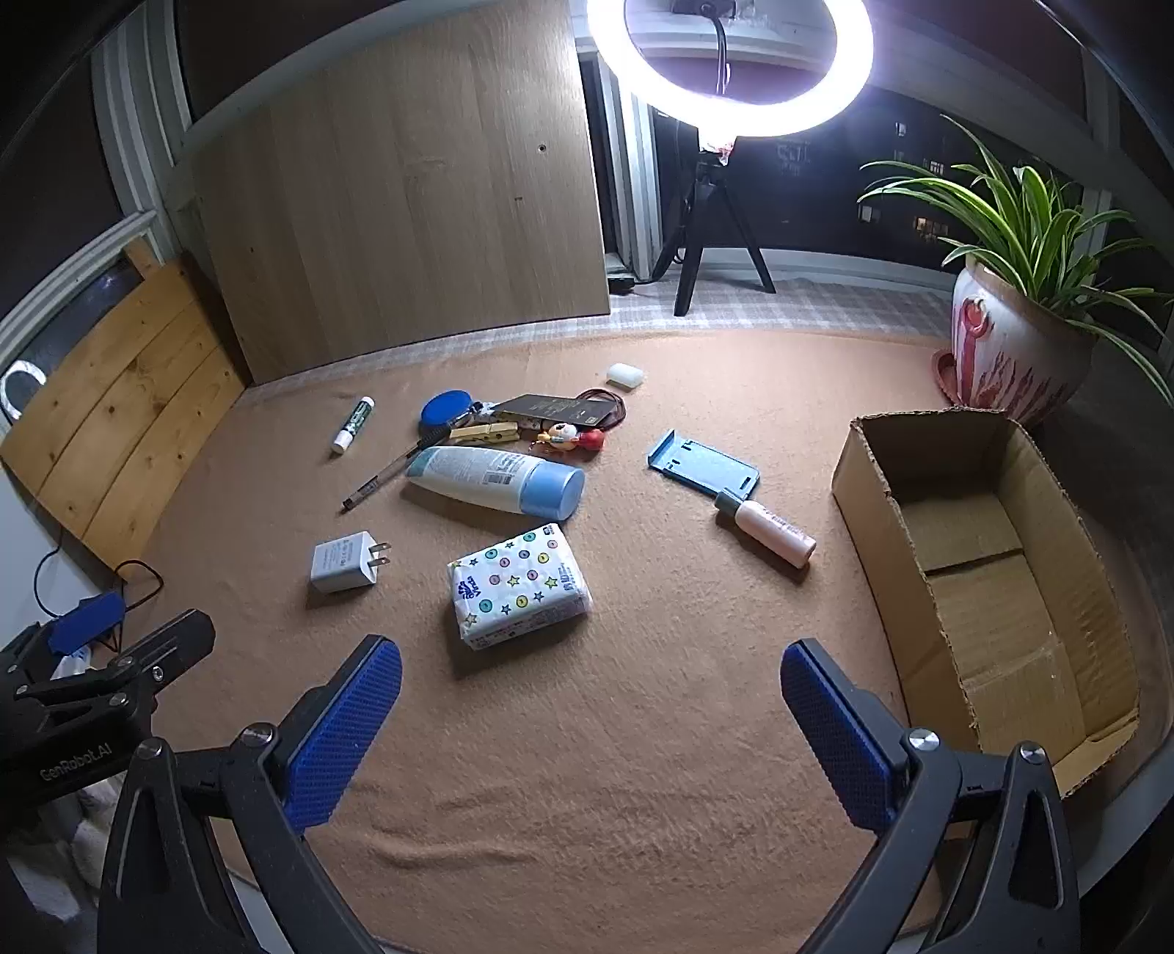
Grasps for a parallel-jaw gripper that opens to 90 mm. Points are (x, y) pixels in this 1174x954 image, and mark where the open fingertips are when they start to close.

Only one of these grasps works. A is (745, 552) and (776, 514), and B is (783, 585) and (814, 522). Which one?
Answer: A

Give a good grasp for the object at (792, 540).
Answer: [[748, 569], [779, 507]]

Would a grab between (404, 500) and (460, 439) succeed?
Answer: No

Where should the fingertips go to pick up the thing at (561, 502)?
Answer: [[467, 534], [528, 448]]

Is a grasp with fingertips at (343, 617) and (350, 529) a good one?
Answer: Yes

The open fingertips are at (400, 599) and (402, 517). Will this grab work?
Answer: No

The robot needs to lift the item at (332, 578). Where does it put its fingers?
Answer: [[346, 614], [358, 528]]

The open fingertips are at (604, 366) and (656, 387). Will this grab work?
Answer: Yes

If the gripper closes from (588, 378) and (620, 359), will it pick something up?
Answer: No

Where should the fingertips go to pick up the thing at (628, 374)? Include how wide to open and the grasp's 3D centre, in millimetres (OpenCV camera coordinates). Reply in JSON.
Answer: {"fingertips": [[592, 370], [660, 390]], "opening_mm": 71, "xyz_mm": [33, -117, 395]}

